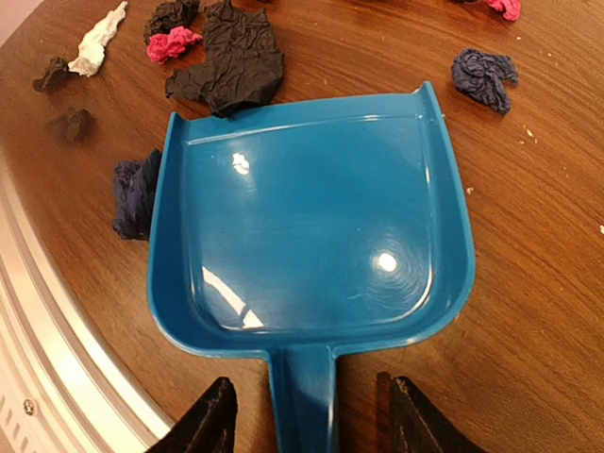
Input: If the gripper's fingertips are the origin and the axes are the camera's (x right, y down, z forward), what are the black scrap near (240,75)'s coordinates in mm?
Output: -34, -127, 51
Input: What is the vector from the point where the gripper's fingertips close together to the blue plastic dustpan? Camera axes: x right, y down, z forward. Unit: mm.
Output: 0, -50, 30
